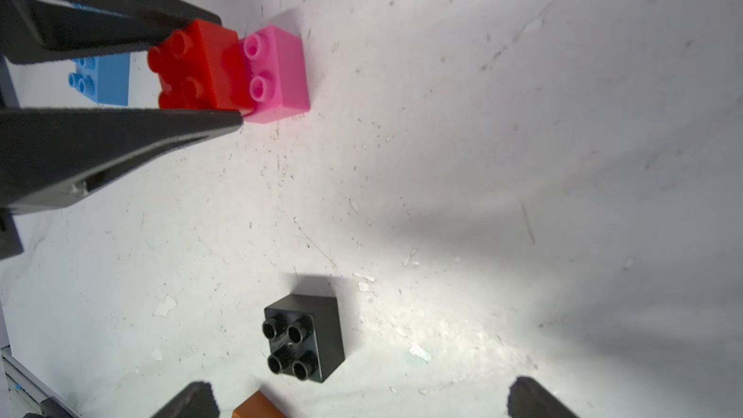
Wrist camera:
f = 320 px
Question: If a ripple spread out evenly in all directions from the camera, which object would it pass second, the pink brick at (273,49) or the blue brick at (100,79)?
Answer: the blue brick

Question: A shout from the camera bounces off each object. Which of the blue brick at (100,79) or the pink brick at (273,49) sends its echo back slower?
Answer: the blue brick

